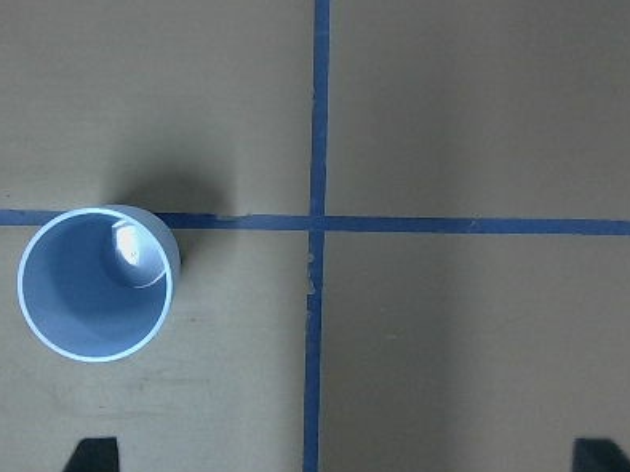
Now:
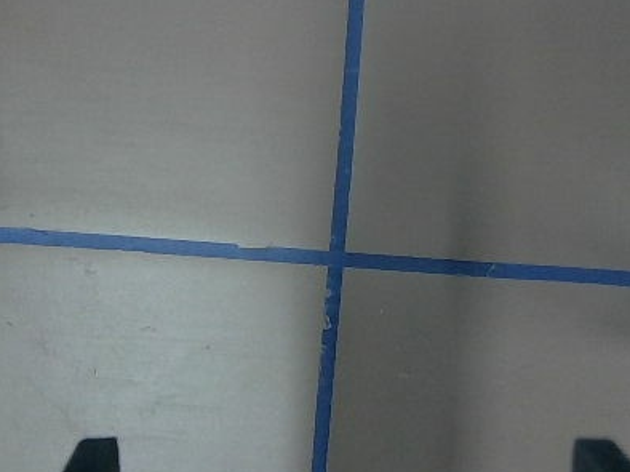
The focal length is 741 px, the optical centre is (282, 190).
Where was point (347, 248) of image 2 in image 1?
[327, 212]
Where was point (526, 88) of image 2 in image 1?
[497, 43]
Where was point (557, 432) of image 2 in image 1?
[547, 385]
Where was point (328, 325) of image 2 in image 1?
[313, 290]
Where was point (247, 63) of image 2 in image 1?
[217, 31]
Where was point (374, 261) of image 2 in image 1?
[355, 224]
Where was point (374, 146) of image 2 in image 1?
[349, 108]
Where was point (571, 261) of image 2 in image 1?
[551, 213]
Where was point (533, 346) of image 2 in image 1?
[518, 300]
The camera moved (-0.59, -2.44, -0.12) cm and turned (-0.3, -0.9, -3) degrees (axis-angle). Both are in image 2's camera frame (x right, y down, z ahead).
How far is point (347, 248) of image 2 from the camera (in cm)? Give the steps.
Match in image 1: (327, 212)
Lens distortion: small
Without the rotation = (327, 212) rotated by (0.3, 0.9, 3) degrees = (338, 211)
Shift in y = 211 - 248 = -37 px
Pixels from centre = 211 - 190 = 21 px
Depth = (focal length · move down - pixels from centre · move ahead) / shift = (741 · (-2.44) - 21 · (-0.12)) / (-37) = (-1808.04 - (-2.52)) / (-37) = -1805.52 / (-37) = 48.8 cm
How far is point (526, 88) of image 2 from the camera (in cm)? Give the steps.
Match in image 1: (497, 43)
Lens distortion: small
Without the rotation = (497, 43) rotated by (0.3, 0.9, 3) degrees = (517, 50)
Shift in y = 50 - 88 = -38 px
Pixels from centre = 50 - 190 = -140 px
Depth = (focal length · move down - pixels from centre · move ahead) / shift = (741 · (-2.44) - (-140) · (-0.12)) / (-38) = (-1808.04 - 16.8) / (-38) = -1824.84 / (-38) = 48.0 cm
